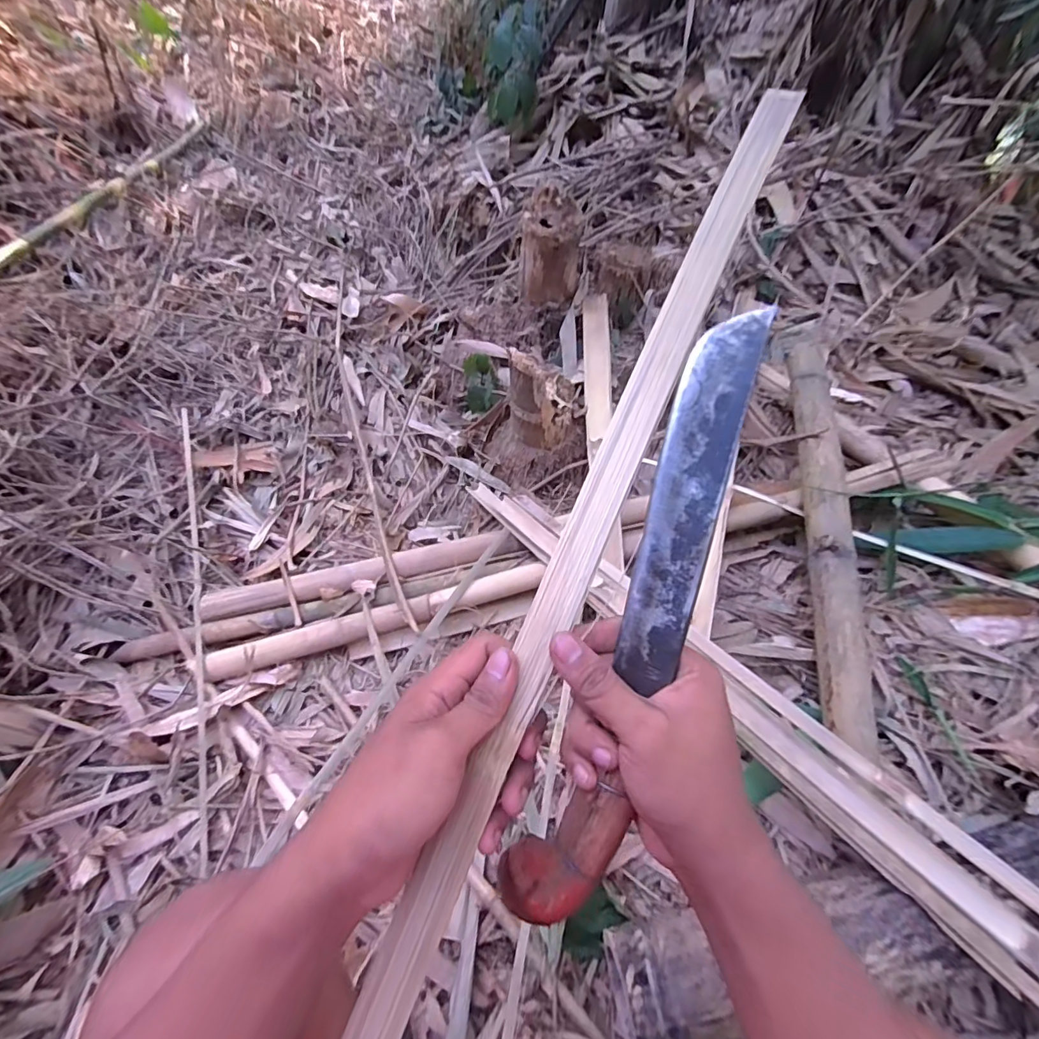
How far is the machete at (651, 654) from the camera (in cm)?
26.8
